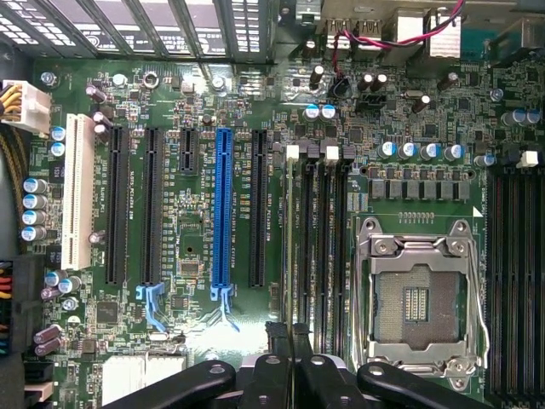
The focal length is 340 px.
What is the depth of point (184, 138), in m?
0.191
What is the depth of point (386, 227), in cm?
20.1
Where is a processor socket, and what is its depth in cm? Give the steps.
Location: (418, 294)
Opposite edges: (351, 302), (481, 306)
Size in pixels = √((481 − 351)² + (306 − 302)²) = 130 px
Actual size ≈ 7.7 cm
Distance = focal length × actual size / size in pixels = 340 × 7.7 / 130 = 20.1 cm
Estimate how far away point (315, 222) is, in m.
0.199
